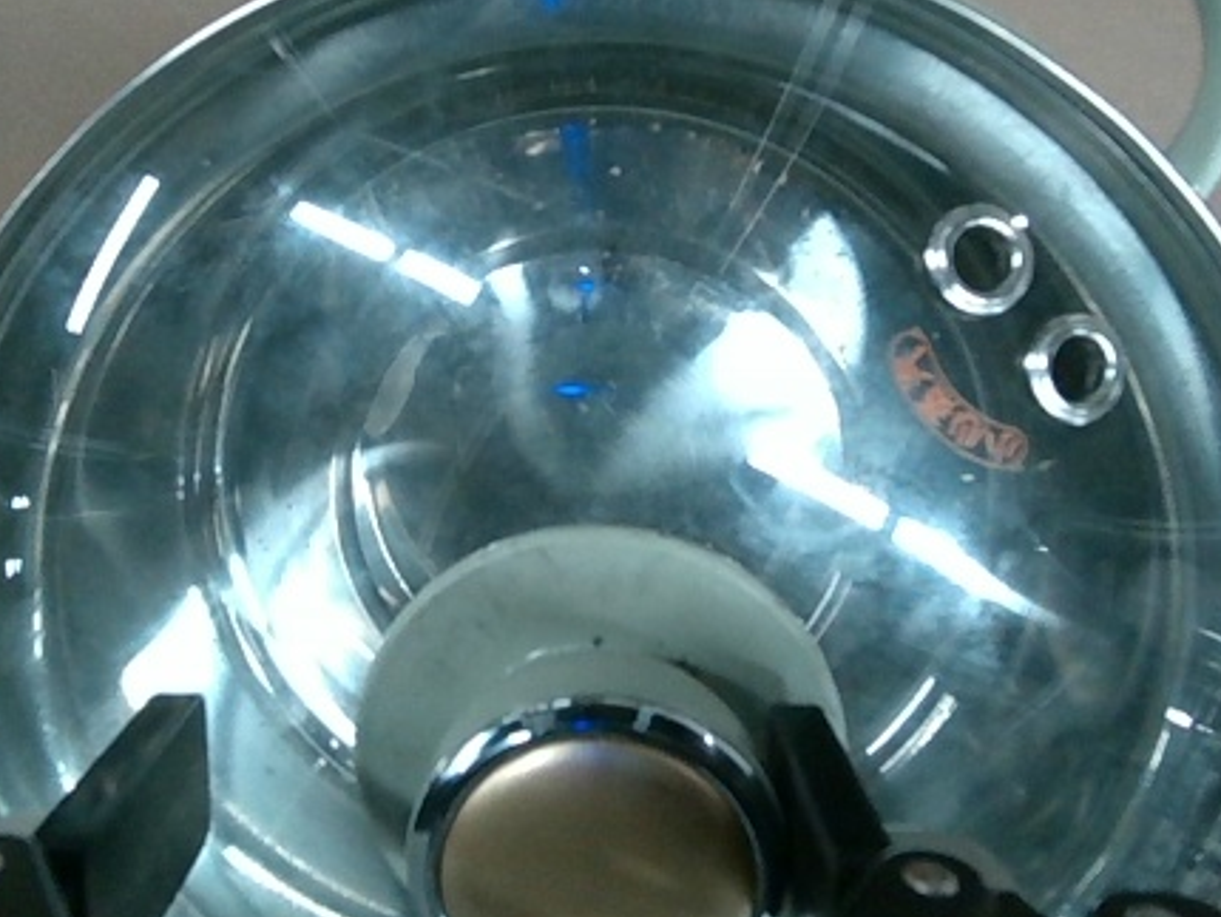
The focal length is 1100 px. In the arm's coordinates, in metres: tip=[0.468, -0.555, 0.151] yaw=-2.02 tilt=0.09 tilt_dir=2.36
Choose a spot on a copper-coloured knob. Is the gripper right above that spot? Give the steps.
Copper-coloured knob: at (600, 881)
Where the gripper would land: (487, 774)
Error right in the image ≈ 0.016 m
Error up in the image ≈ 0.006 m (as if seen from straight overhead; perspective puts the point's pixel below the landing spot)
Image right, in the arm's axes = (cos(yaw), sin(yaw)) = (cos(-2.02), sin(-2.02)) = (-0.434, -0.901)
Image up, in the arm's axes = (-sin(yaw), cos(yaw)) = (0.901, -0.434)
Move = error right · image right + error up · image up = 0.016 · (-0.434, -0.901) + 0.006 · (0.901, -0.434) = (-0.002, -0.017) m
Target = tip + move = (0.468, -0.555) + (-0.002, -0.017) = (0.466, -0.572) m
Distance to move = √((-0.002)² + (-0.017)²) = 0.017 m
Lined up (within 0.02 m)? 0.017 < 0.02, so yes
